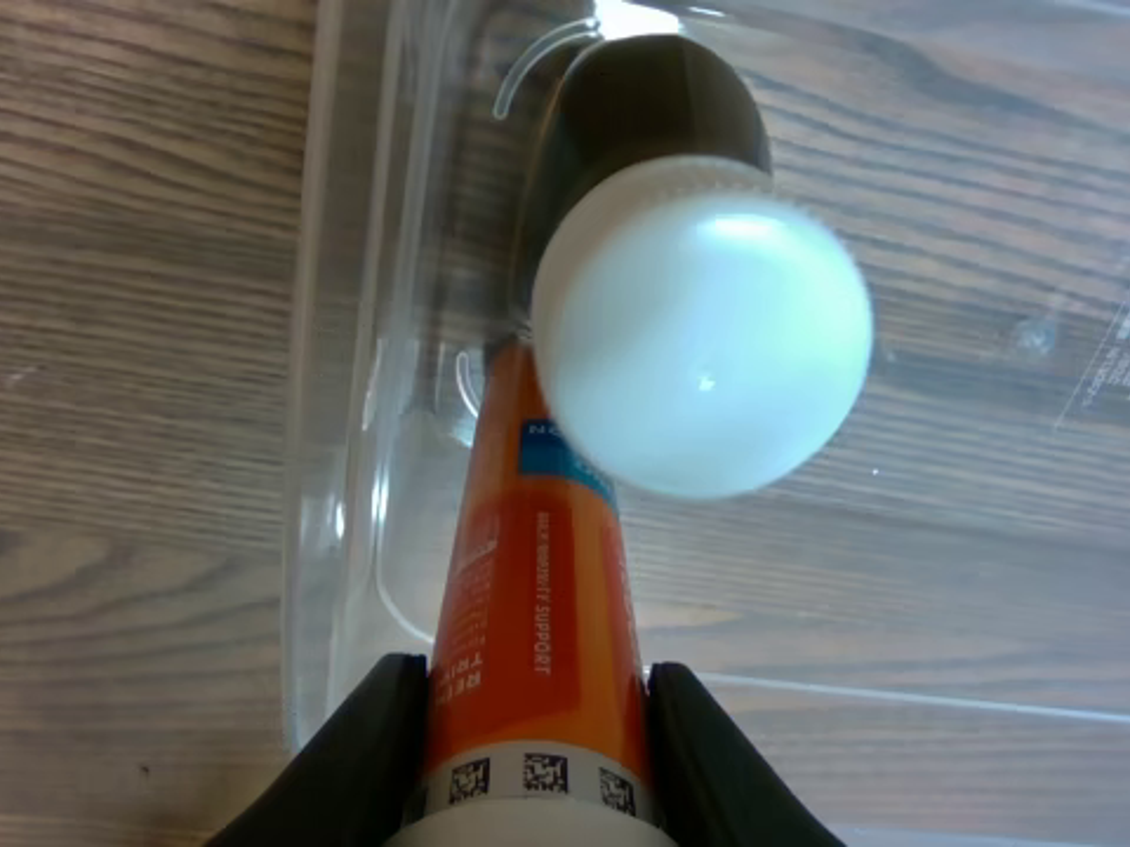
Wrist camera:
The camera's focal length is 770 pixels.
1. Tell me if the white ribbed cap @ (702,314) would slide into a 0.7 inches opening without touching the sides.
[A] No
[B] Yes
[A] No
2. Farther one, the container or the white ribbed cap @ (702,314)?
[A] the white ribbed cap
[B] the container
[B] the container
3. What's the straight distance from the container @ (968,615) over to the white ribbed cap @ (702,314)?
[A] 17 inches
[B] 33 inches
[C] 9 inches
[C] 9 inches
